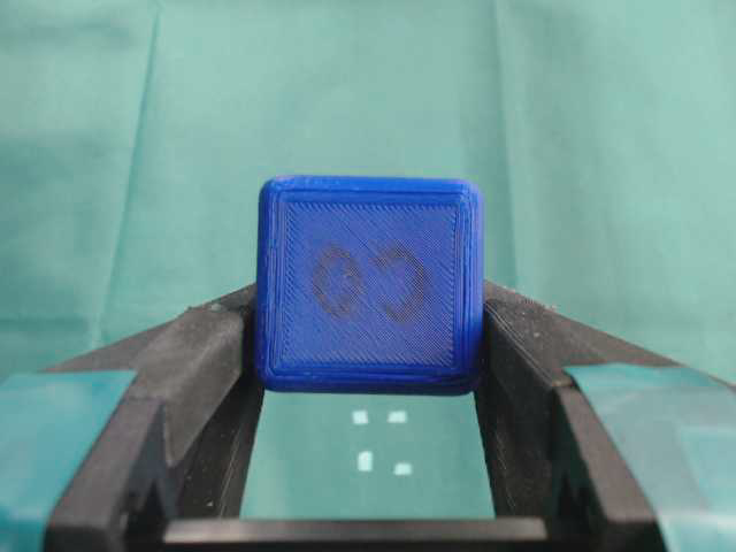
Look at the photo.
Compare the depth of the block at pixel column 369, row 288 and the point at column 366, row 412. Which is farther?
The point at column 366, row 412 is further away.
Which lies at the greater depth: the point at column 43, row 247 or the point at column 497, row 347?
I'd go with the point at column 43, row 247.
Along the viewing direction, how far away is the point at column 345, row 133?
It's about 18.3 inches away.
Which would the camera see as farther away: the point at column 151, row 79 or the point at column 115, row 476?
The point at column 151, row 79 is more distant.
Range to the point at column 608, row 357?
Roughly 4.4 inches from the viewpoint.
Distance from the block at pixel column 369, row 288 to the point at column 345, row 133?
approx 13.4 inches
